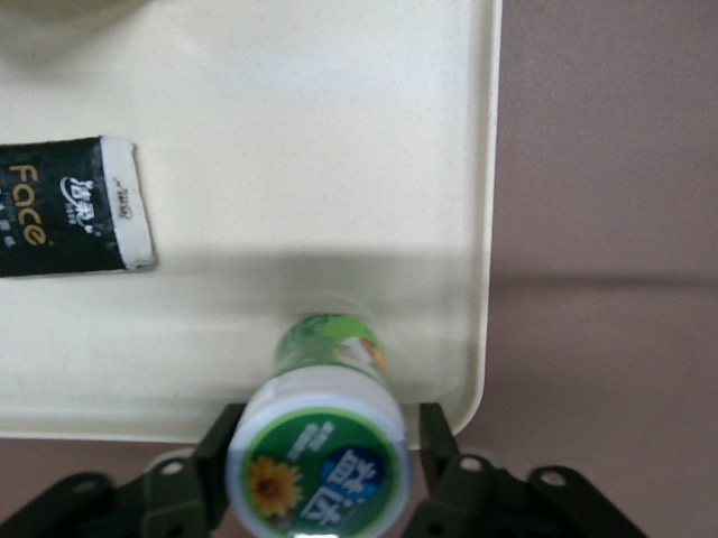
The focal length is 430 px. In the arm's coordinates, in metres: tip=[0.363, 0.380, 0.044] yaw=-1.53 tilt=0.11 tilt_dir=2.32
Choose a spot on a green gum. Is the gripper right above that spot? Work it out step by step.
Green gum: at (327, 450)
Spot straight below the gripper: (336, 417)
Gap right in the picture ~ 0.003 m
Gap up in the picture ~ 0.011 m (as if seen from straight overhead; perspective puts the point's pixel below the landing spot)
Picture right, in the arm's axes = (cos(yaw), sin(yaw)) = (cos(-1.53), sin(-1.53)) = (0.041, -0.999)
Picture up, in the arm's axes = (-sin(yaw), cos(yaw)) = (0.999, 0.041)
Move = gap right * picture right + gap up * picture up = 0.003 * (0.041, -0.999) + 0.011 * (0.999, 0.041) = (0.011, -0.003) m
Target = tip + move = (0.363, 0.380) + (0.011, -0.003) = (0.374, 0.377) m
Distance to move = sqrt(0.011**2 + (-0.003)**2) = 0.011 m
Lined up (within 0.02 m)? 0.011 < 0.02, so yes
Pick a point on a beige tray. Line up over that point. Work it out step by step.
Beige tray: at (338, 147)
Spot straight below the gripper: (336, 417)
Gap right in the picture ~ -0.003 m
Gap up in the picture ~ 0.097 m
Picture right, in the arm's axes = (cos(yaw), sin(yaw)) = (cos(-1.53), sin(-1.53)) = (0.041, -0.999)
Picture up, in the arm's axes = (-sin(yaw), cos(yaw)) = (0.999, 0.041)
Move = gap right * picture right + gap up * picture up = -0.003 * (0.041, -0.999) + 0.097 * (0.999, 0.041) = (0.097, 0.007) m
Target = tip + move = (0.363, 0.380) + (0.097, 0.007) = (0.460, 0.387) m
Distance to move = sqrt(0.097**2 + 0.007**2) = 0.097 m
Already lined up (within 0.02 m)? 0.097 >= 0.02, so no
